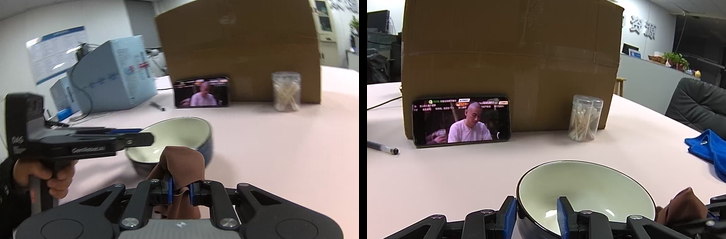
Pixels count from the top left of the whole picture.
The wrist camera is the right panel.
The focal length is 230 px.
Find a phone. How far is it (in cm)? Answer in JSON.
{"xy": [460, 124], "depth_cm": 35.1}
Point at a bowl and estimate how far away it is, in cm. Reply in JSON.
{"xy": [587, 189], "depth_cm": 20.2}
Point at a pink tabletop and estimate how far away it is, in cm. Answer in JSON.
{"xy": [416, 185], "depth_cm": 24.0}
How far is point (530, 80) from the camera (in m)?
0.393
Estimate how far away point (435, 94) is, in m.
0.337
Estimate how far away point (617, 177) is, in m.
0.195
